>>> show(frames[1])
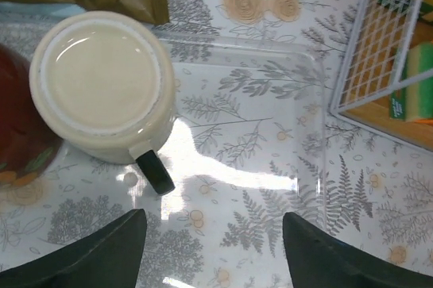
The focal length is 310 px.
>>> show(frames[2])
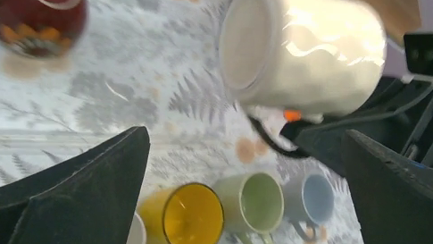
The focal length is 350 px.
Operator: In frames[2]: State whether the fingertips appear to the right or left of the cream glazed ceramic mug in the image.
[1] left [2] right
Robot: [1] left
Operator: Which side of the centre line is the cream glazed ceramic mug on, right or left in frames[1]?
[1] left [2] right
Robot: [1] left
